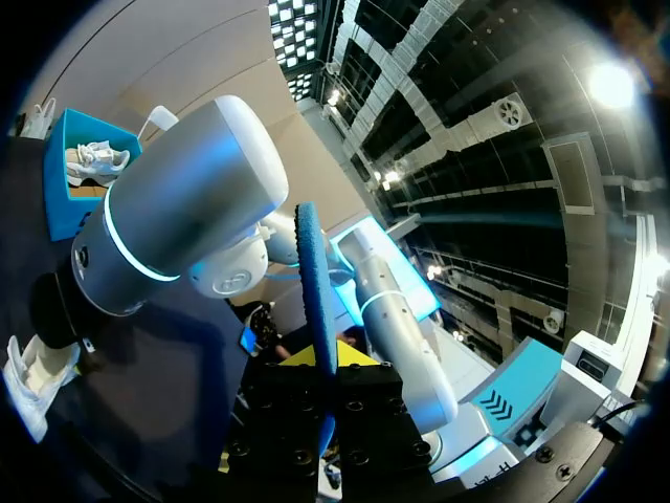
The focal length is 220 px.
(1) Now find how far the spot at pixel column 333, row 215 is from the spot at pixel column 455, row 236. Give it in m. Digits only.
Solution: 5.37
(2) Now find how far the spot at pixel column 328, row 199 is from the spot at pixel column 384, row 161. Give it in m. Digits only.
Solution: 5.93
(3) Now find how far the spot at pixel column 180, row 218 is from the spot at pixel column 414, row 160. Give it in m. Digits only.
Solution: 6.65
(4) Depth reading at the spot at pixel column 414, row 160? Give it in m. Digits only.
Solution: 5.66
(5) Is the spot at pixel column 384, row 161 nearer the camera than the spot at pixel column 328, row 199 is? Answer yes or no.
Solution: no
